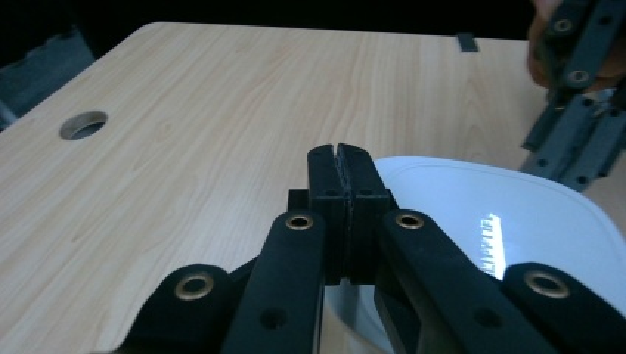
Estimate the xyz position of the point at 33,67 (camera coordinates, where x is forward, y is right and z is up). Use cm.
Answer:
(191.1, -168.2, 66.3)

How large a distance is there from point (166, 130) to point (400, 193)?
29.0 cm

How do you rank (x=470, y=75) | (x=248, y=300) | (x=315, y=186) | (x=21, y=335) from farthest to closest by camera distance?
(x=470, y=75)
(x=21, y=335)
(x=315, y=186)
(x=248, y=300)

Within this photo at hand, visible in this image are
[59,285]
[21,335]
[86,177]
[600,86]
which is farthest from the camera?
[86,177]

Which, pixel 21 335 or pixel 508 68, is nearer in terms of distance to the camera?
pixel 21 335

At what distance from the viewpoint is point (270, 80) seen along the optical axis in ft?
1.249

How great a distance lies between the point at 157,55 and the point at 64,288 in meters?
0.335

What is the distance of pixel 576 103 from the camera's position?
0.414ft

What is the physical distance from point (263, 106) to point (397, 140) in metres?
0.147

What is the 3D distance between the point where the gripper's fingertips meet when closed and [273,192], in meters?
0.162

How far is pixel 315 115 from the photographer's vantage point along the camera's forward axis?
0.330 metres

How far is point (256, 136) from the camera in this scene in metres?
0.315

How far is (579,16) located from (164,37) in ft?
1.661

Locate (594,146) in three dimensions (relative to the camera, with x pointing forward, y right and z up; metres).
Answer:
(0.128, 0.113, 0.012)

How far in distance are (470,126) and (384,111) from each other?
0.270ft

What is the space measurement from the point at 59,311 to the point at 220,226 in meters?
0.116

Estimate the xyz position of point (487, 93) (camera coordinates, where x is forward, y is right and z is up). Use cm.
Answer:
(33.7, 18.5, 8.9)

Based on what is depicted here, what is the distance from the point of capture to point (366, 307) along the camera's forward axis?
90mm

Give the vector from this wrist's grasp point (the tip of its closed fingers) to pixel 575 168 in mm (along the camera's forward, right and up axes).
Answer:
(17, 96, 5)

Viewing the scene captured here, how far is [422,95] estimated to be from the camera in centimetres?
34.2

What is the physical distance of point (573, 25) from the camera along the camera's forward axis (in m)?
0.128

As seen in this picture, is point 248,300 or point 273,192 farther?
point 273,192

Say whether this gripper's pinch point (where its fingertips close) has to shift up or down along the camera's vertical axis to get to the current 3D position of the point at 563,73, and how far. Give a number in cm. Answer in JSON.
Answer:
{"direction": "up", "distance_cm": 4.4}

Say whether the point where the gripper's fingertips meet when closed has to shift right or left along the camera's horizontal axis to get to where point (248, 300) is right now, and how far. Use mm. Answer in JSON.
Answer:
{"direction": "left", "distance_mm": 21}

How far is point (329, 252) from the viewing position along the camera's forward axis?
8.7 centimetres

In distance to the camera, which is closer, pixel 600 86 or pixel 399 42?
pixel 600 86

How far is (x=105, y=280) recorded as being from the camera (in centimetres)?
22.5
